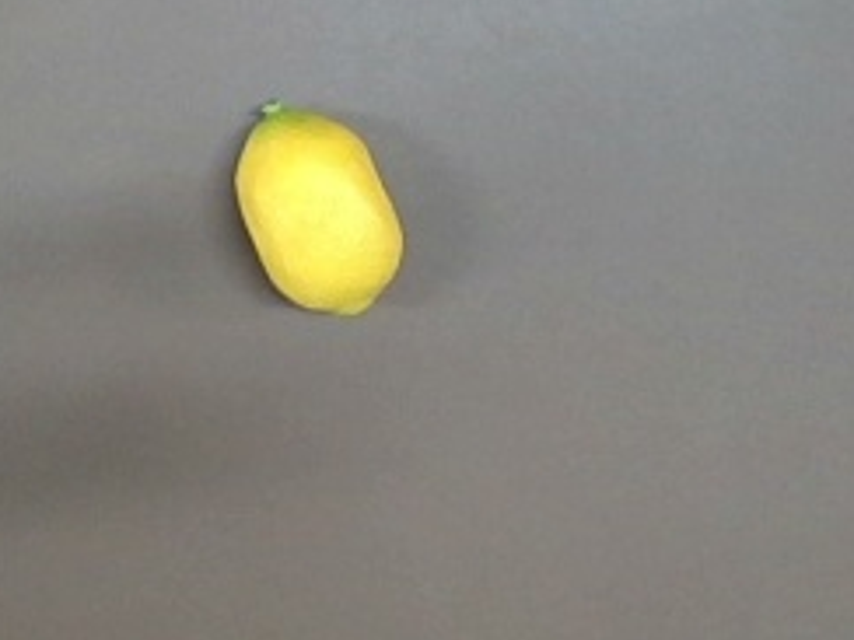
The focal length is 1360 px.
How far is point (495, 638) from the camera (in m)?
0.607
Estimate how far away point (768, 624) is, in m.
0.601
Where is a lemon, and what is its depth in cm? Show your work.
Pixel: (320, 222)
Edges: (270, 101), (360, 310)
Size in the image = sqrt((360 - 270)**2 + (310 - 101)**2) = 228 px
Physical size ~ 9.3 cm
Depth = focal length * physical size / size in the image = 1360 * 9.3 / 228 = 55.5 cm
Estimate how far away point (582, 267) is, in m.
0.589
